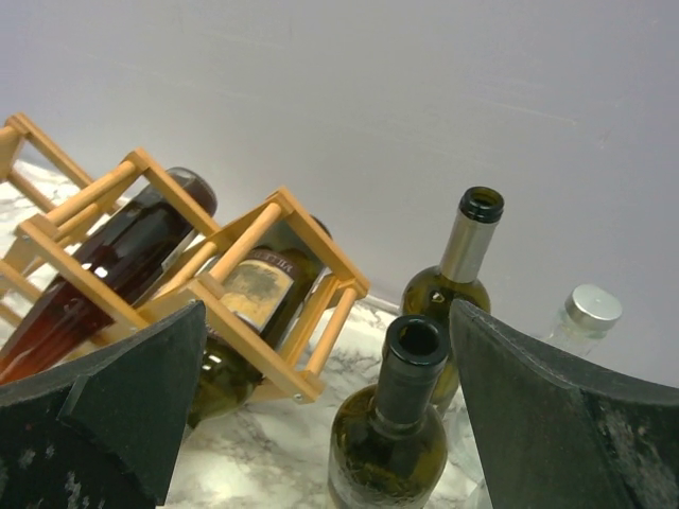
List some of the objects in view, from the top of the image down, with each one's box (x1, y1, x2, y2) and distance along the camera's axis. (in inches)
wooden wine rack: [0, 115, 369, 403]; 11.9 in
dark red wine bottle: [0, 168, 217, 383]; 15.6 in
green glass wine bottle: [401, 187, 504, 415]; 12.8 in
green glass wine bottle: [187, 221, 326, 436]; 13.7 in
clear glass bottle: [448, 284, 623, 504]; 10.8 in
green glass wine bottle: [327, 315, 451, 509]; 9.1 in

